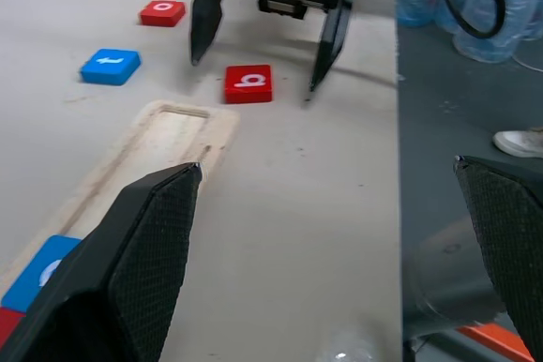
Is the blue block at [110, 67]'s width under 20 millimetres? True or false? False
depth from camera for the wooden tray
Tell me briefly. It's roughly 208 millimetres from the lens.
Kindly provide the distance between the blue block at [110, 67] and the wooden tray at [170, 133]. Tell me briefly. Looks like 79 millimetres.
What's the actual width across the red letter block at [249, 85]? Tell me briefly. I'd say 29 millimetres.
